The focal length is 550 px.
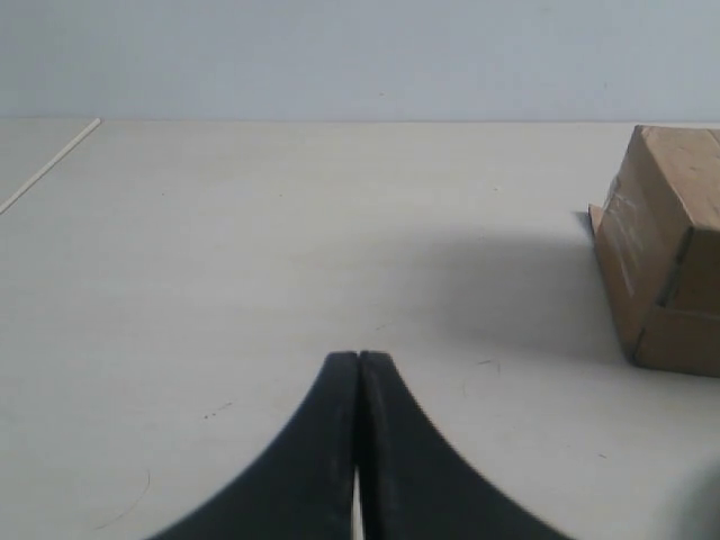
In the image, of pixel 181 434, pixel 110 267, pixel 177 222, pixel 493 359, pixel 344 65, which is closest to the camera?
pixel 181 434

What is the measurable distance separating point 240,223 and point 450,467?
429mm

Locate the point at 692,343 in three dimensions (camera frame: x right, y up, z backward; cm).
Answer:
(19.1, -5.6, -32.0)

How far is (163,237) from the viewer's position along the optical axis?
46.9cm

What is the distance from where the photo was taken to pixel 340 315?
385mm

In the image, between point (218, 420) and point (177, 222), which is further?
point (177, 222)

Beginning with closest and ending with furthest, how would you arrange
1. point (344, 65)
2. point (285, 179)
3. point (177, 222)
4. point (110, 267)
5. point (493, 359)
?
1. point (493, 359)
2. point (110, 267)
3. point (177, 222)
4. point (285, 179)
5. point (344, 65)

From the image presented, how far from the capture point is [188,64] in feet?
2.078

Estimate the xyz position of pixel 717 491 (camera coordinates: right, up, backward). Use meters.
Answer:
(0.177, -0.122, -0.275)

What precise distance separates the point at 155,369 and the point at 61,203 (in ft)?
0.838

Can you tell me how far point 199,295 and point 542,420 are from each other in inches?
9.71

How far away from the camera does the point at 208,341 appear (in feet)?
1.207

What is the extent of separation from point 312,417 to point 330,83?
59.0 centimetres

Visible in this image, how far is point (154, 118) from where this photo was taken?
2.222 feet

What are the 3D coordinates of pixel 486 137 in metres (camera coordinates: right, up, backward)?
(0.143, 0.119, -0.616)

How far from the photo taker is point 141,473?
0.291 meters

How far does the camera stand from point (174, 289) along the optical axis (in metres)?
0.413

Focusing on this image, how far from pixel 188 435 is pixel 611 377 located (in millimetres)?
249

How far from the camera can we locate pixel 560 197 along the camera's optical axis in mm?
507

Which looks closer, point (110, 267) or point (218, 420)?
point (218, 420)

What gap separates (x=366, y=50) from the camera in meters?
0.610

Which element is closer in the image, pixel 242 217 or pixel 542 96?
pixel 242 217

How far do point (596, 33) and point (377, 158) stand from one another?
0.262 m
